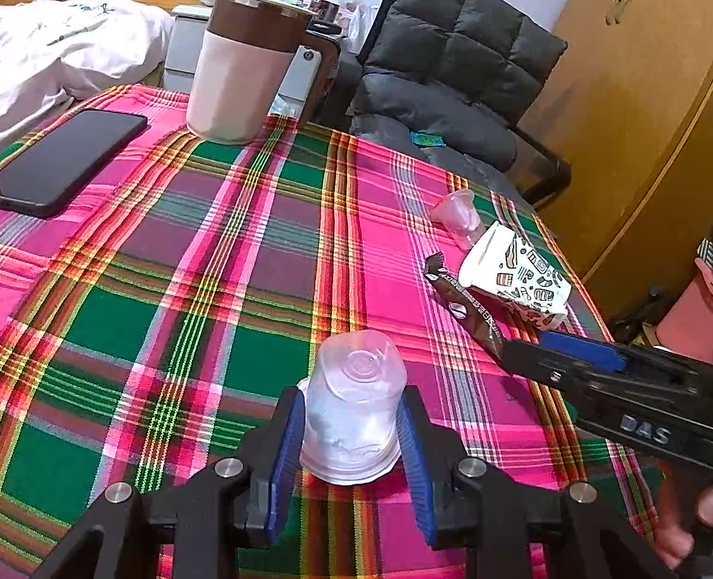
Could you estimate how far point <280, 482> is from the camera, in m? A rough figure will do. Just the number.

0.07

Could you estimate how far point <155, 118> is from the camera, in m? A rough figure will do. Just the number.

0.29

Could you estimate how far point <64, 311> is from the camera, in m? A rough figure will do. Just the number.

0.13

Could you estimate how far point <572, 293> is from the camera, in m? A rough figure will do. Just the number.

0.35

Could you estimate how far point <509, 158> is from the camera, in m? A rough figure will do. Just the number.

0.80

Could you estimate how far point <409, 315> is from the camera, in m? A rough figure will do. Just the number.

0.22

